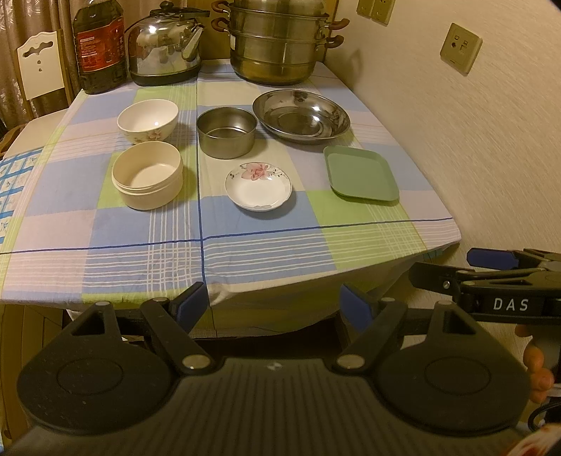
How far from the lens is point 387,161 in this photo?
0.523m

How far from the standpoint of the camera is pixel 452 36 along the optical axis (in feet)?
1.100

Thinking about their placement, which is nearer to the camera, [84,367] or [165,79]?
[84,367]

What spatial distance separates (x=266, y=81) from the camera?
2.124ft

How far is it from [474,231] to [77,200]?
0.731 meters

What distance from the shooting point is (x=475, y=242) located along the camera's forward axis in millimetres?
407

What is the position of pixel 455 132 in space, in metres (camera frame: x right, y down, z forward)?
(0.351, -0.188, 0.417)

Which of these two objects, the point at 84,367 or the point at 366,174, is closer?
the point at 84,367

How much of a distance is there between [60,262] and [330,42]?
82.7cm

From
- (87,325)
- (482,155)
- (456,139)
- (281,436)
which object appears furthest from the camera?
(456,139)

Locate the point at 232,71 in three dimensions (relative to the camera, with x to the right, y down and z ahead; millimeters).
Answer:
(-145, -479, 698)

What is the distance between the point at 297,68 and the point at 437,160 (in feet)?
1.441

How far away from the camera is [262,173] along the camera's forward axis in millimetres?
437

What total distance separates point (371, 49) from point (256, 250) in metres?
0.660

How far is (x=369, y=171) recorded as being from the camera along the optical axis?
493 mm

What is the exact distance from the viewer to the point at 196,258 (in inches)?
13.35

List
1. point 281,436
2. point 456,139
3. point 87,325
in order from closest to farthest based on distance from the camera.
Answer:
point 281,436
point 87,325
point 456,139

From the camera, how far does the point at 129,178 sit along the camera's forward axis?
0.395m

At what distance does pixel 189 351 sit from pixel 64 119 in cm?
76.5

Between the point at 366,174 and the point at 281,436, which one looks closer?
the point at 281,436

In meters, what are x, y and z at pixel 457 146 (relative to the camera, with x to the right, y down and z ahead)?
(0.355, -0.160, 0.420)

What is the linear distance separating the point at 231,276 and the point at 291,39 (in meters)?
0.592

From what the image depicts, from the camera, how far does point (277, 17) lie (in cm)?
49.7
